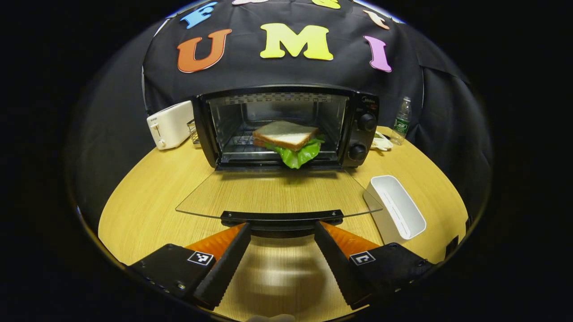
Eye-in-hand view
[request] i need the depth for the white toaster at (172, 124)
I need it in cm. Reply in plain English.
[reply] I'd say 33.8 centimeters.
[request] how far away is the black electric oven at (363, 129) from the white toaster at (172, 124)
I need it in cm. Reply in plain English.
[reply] That's roughly 52.0 centimeters.
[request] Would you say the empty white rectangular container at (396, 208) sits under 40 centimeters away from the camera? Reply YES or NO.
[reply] YES
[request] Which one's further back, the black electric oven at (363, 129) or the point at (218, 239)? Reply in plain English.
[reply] The black electric oven at (363, 129) is further away.
